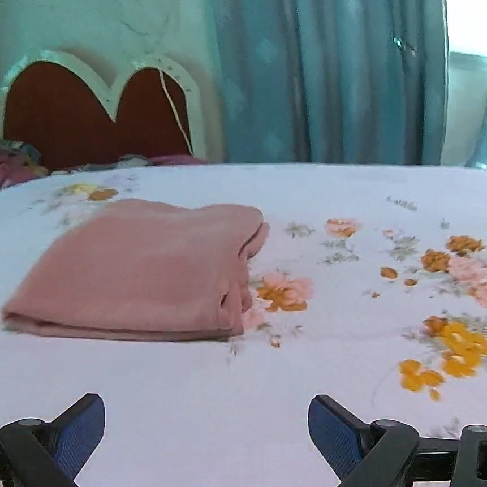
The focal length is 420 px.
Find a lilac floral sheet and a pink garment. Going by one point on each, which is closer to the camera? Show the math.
Lilac floral sheet: pixel (439, 300), depth ~ 39.1 cm
Pink garment: pixel (146, 270), depth ~ 43.2 cm
Depths: 39.1 < 43.2
Closer to the camera: lilac floral sheet
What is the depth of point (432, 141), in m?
1.296
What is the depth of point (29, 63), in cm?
163.1
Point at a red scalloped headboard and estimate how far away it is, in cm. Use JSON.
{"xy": [52, 109], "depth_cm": 172.7}
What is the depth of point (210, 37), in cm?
145.6
